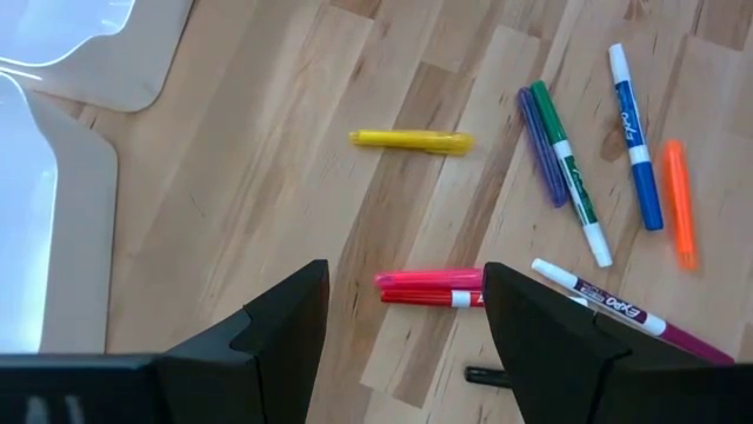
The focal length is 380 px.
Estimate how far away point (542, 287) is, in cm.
8.8
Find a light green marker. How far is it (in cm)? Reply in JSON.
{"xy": [553, 125], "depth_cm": 26.5}
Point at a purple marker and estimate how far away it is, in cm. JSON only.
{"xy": [618, 305], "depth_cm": 24.9}
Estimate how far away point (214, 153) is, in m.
0.278
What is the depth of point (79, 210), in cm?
23.5
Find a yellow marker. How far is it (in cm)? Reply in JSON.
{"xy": [442, 143], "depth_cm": 26.8}
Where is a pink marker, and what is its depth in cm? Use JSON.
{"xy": [442, 278], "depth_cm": 25.4}
